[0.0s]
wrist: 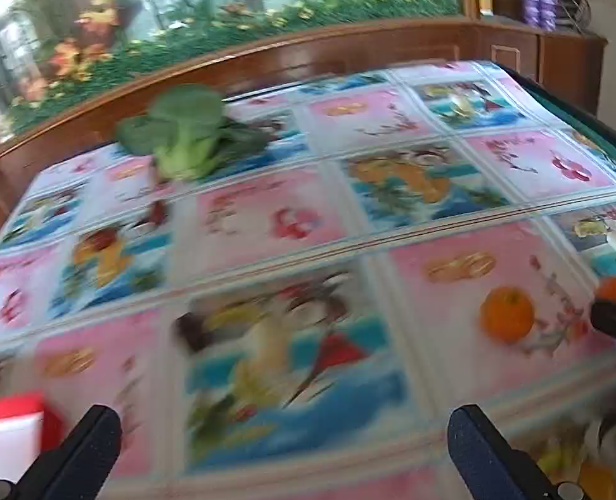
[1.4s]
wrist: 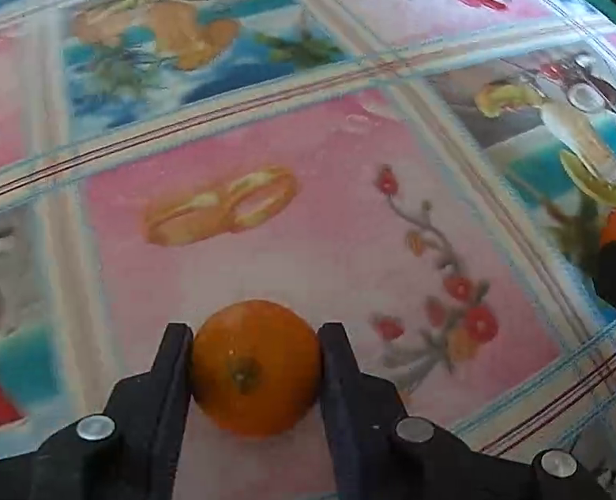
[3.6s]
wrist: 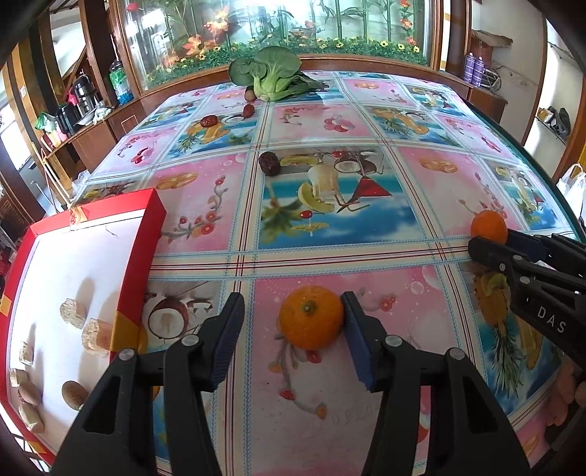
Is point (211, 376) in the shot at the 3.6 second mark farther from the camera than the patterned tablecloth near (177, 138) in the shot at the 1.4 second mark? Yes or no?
No
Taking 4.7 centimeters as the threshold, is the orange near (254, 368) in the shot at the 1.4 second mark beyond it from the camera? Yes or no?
Yes
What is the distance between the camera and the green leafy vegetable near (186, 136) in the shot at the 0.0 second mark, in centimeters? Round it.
38 centimeters
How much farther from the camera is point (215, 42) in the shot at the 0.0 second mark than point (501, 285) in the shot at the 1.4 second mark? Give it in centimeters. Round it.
96 centimeters
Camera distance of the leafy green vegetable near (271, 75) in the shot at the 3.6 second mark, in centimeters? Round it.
30 centimeters
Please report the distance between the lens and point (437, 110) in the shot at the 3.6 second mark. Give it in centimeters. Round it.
32 centimeters
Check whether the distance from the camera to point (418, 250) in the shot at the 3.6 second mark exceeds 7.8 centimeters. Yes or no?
Yes
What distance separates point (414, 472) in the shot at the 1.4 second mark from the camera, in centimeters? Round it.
7 centimeters
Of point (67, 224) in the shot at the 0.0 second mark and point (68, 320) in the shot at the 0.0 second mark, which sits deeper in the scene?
Point (67, 224) in the shot at the 0.0 second mark
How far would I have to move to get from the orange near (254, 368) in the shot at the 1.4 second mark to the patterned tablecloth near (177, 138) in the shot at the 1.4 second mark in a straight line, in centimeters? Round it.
11 centimeters
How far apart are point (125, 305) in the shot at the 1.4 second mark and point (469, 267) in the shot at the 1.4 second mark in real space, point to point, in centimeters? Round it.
11 centimeters
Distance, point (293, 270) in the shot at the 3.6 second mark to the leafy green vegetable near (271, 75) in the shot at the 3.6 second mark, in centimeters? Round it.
33 centimeters
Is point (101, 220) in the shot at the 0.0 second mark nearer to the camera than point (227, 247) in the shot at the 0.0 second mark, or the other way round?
Point (227, 247) in the shot at the 0.0 second mark
